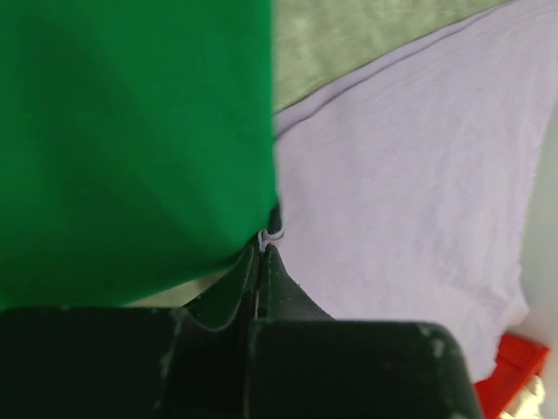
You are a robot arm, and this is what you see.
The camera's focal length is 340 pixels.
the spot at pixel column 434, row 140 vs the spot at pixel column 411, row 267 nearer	the spot at pixel column 434, row 140
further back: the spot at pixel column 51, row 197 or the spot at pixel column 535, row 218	the spot at pixel column 535, row 218
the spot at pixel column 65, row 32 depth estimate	13.0 cm
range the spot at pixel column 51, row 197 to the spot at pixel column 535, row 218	62.8 cm
